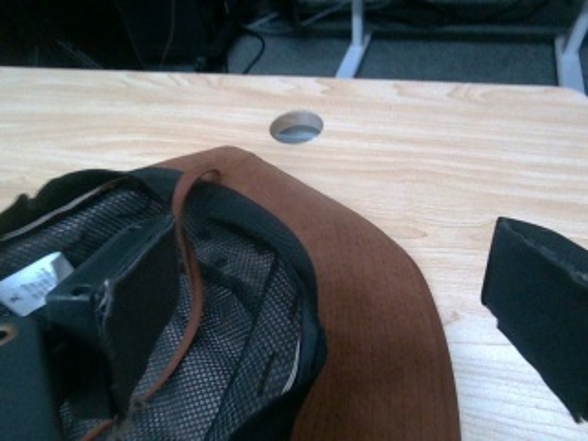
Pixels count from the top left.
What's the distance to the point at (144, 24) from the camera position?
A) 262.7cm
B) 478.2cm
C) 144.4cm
C
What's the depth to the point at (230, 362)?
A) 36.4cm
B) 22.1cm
B
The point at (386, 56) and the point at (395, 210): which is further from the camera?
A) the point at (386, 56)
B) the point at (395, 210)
A
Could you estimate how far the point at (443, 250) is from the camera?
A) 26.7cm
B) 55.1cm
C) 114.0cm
A
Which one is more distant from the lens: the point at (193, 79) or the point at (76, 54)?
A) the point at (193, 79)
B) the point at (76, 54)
B
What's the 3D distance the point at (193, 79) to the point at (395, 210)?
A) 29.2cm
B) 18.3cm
A
